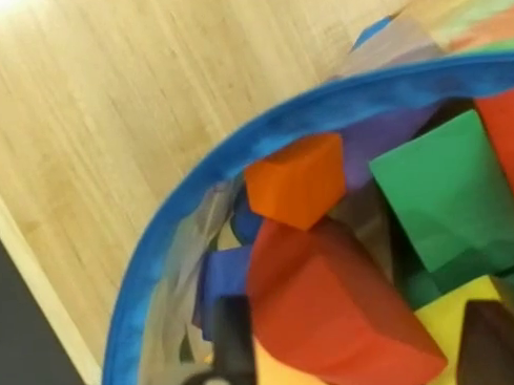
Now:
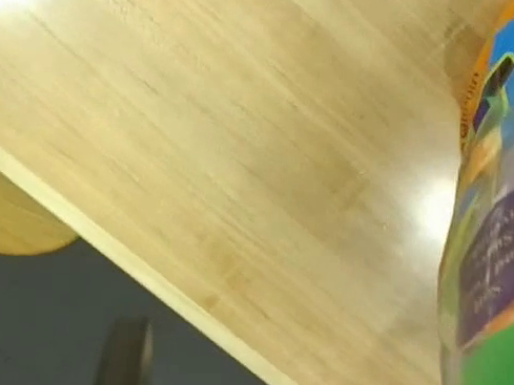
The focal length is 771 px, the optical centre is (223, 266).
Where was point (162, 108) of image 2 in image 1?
[53, 12]
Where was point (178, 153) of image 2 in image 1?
[52, 63]
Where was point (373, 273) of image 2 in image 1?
hidden
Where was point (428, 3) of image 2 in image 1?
out of view
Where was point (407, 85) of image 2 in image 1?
[278, 68]
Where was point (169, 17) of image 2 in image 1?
out of view
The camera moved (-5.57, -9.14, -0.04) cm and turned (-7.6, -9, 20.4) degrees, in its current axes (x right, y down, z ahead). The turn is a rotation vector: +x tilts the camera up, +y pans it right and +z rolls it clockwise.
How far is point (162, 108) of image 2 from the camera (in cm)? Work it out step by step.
Match in image 1: (53, 12)
Lens distortion: small
With the camera's turn undone = (53, 12) rotated by (7.6, 9, -20.4) degrees = (73, -38)
Disparity in y = -38 − 108 = -146 px
Pixels from centre = -38 − 266 = -304 px
Depth = (focal length × move down − pixels from centre × move ahead) ÷ disparity = (771 × (-9.14) − (-304) × (-0.04)) ÷ (-146) = (-7046.94 − 12.16) ÷ (-146) = -7059.1 ÷ (-146) = 48.4 cm
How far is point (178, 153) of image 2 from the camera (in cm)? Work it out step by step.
Match in image 1: (52, 63)
Lens distortion: small
With the camera's turn undone = (52, 63) rotated by (7.6, 9, -20.4) degrees = (91, 12)
Disparity in y = 12 − 153 = -141 px
Pixels from centre = 12 − 266 = -254 px
Depth = (focal length × move down − pixels from centre × move ahead) ÷ disparity = (771 × (-9.14) − (-254) × (-0.04)) ÷ (-141) = (-7046.94 − 10.16) ÷ (-141) = -7057.1 ÷ (-141) = 50.1 cm
